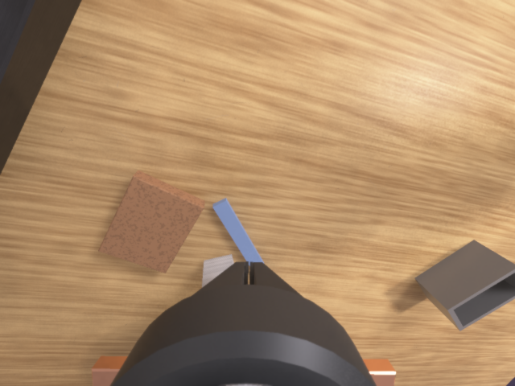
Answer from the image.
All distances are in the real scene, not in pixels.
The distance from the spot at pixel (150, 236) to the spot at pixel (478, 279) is 29.6 centimetres.
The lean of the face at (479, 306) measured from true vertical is 0 deg.
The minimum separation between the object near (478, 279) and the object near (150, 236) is 24.1 centimetres.
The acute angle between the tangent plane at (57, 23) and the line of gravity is 0 deg.
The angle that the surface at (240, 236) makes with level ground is 0 deg.
